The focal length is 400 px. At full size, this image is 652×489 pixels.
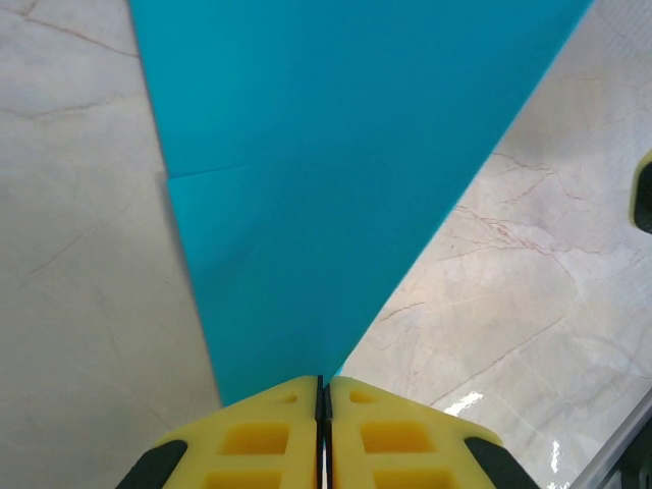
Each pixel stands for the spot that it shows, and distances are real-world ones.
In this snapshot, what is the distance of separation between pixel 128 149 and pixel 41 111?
1.6 cm

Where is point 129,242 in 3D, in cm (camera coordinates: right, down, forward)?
(-3.9, -0.1, 8.3)

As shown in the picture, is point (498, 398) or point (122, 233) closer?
point (122, 233)

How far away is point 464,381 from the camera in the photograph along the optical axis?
150mm

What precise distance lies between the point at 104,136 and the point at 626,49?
26.2 centimetres

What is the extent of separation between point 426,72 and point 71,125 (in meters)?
0.10

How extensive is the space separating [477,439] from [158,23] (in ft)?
0.32

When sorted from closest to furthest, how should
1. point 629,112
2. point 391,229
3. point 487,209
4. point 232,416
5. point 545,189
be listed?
point 232,416, point 391,229, point 487,209, point 545,189, point 629,112

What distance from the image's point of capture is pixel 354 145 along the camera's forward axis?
0.367 ft

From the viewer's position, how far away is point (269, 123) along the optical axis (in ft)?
0.33

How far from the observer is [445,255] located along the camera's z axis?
0.457 feet

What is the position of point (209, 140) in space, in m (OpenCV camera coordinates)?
(-0.025, -0.024, 0.091)

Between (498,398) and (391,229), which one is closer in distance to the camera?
(391,229)

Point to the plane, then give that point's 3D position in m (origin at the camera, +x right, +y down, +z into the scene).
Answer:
[336,183], at (0.004, -0.017, 0.110)

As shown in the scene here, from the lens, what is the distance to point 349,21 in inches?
4.34

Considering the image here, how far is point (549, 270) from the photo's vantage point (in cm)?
18.2

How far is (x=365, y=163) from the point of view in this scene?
0.11 meters

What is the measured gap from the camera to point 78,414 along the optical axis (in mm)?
79
